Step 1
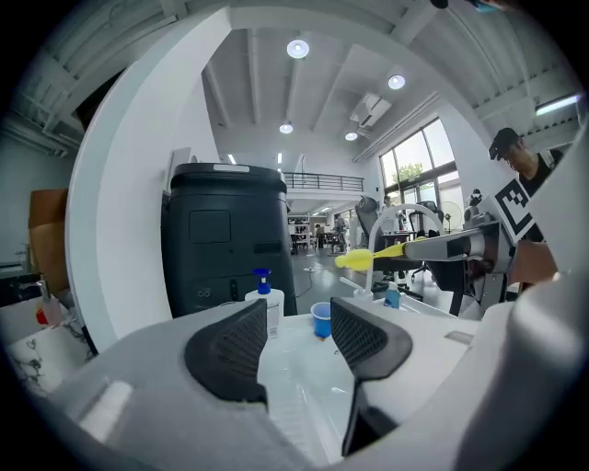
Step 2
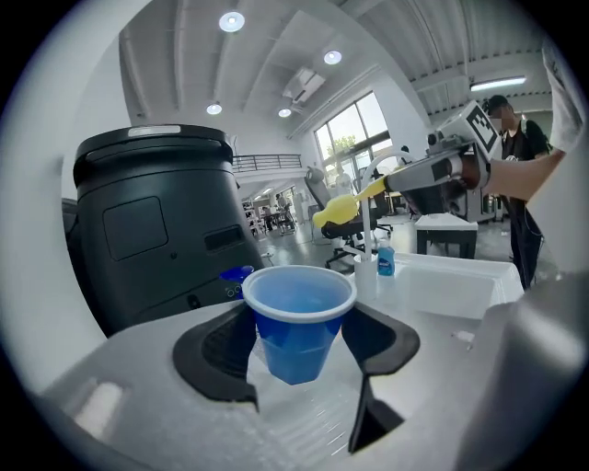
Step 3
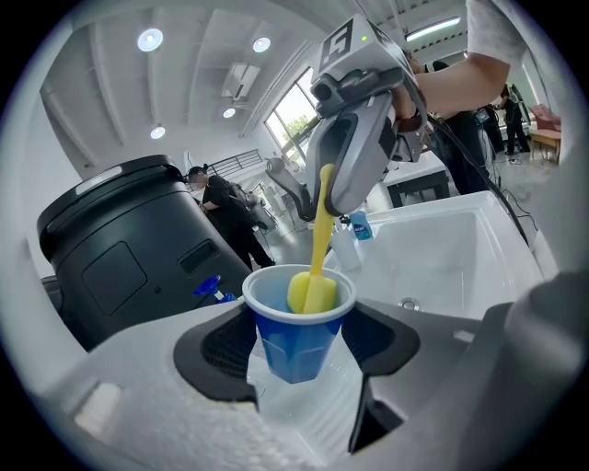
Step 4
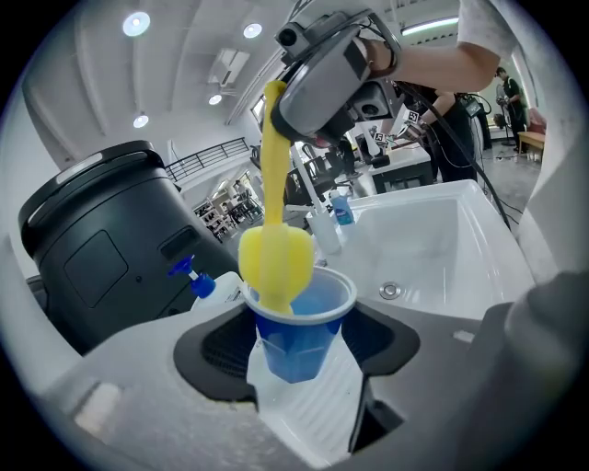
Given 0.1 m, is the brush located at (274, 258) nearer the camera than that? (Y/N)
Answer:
Y
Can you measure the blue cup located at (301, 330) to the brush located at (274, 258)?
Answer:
0.05 m
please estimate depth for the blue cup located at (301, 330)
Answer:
0.07 m
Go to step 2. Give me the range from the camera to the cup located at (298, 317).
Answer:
0.05 m
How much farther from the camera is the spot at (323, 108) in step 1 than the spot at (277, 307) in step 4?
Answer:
3.98 m
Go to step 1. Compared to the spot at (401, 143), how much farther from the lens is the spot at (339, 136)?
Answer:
1.48 m
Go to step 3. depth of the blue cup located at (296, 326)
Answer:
0.07 m
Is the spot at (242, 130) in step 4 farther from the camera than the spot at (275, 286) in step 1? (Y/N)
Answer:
Y
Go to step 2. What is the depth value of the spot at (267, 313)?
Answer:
0.06 m
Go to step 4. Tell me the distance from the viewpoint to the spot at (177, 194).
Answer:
0.38 m
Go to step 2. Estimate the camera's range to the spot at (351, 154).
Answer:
4.87 m
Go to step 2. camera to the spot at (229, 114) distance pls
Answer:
4.17 m
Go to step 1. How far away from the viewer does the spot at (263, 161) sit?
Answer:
5.49 m
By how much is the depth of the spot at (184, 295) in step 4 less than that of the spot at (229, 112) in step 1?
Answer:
3.70 m
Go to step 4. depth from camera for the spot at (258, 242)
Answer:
0.06 m
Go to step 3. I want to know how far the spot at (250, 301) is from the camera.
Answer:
0.08 m
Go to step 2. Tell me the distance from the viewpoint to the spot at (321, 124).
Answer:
5.28 m
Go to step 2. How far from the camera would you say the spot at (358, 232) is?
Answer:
1.34 m
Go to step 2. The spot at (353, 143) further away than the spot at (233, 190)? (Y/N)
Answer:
Y
